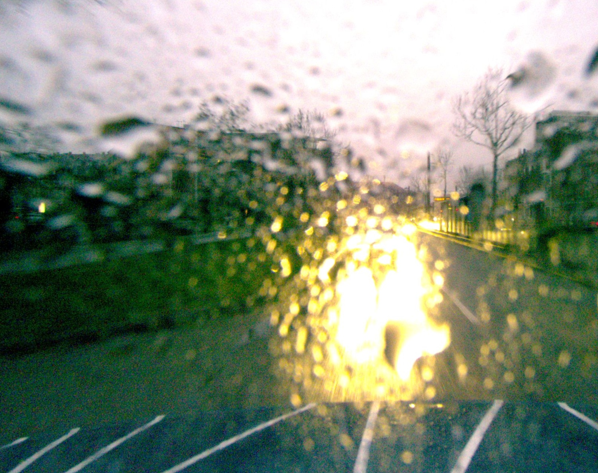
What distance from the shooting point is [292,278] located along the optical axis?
9.42 meters

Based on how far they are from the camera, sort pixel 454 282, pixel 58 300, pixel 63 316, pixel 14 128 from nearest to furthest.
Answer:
1. pixel 63 316
2. pixel 58 300
3. pixel 454 282
4. pixel 14 128

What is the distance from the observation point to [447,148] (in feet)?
93.9

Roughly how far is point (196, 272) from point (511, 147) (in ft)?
45.7

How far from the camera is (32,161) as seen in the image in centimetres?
2125

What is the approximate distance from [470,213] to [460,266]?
1068 centimetres

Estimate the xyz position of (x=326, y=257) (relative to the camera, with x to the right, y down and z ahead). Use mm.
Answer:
(1197, 768, 13767)

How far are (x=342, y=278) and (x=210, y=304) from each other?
581 centimetres

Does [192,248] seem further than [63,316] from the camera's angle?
Yes

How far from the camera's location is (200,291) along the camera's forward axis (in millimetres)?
7751

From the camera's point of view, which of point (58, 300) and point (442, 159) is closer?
point (58, 300)

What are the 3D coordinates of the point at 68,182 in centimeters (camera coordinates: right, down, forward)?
(-1250, -313, 2374)

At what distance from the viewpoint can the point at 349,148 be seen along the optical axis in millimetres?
29376

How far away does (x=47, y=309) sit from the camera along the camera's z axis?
651 centimetres

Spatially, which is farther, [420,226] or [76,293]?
[420,226]

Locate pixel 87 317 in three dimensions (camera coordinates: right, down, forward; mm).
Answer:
(-2840, 1117, 5935)

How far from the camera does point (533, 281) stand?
25.6 feet

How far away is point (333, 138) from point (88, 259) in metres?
20.9

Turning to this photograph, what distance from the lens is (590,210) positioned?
24918 mm

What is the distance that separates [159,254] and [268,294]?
7441 millimetres

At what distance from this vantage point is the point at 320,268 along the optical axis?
36.7ft

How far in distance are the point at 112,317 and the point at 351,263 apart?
295 inches

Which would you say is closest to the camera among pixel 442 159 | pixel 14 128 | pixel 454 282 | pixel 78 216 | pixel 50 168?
pixel 454 282
